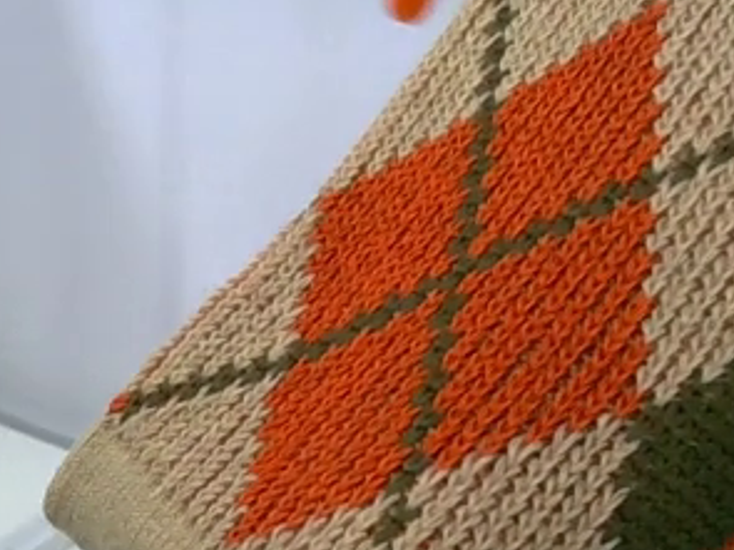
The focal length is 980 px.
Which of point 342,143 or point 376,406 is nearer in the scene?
point 376,406

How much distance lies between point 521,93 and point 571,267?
0.061 ft

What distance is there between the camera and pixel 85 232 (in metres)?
0.757

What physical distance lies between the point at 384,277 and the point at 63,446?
0.788 metres

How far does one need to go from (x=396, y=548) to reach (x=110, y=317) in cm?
72.4

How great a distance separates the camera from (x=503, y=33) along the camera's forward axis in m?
0.098

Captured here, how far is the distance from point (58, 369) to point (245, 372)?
0.772 metres

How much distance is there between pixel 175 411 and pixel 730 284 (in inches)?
2.00

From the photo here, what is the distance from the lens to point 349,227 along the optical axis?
9.5 cm

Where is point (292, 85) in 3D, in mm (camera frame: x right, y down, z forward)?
(-48, -118, 636)

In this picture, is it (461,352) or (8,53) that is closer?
(461,352)

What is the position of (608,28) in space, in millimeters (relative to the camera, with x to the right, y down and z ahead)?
(22, -22, 94)

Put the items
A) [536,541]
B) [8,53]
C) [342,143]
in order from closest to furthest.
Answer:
[536,541] < [342,143] < [8,53]

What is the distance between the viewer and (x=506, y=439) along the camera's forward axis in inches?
3.19

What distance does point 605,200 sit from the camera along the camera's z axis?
0.288 feet

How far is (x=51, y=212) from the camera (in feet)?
2.528

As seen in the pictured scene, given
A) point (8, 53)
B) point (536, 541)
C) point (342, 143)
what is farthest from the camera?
point (8, 53)

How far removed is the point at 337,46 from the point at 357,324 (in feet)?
1.786

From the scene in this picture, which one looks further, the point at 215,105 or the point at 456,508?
the point at 215,105

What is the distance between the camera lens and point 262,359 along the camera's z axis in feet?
0.300

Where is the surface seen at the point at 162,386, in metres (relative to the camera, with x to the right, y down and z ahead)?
(-0.020, 0.011, 0.093)

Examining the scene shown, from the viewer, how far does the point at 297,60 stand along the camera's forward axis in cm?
63.0

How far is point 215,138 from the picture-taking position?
67.6 cm
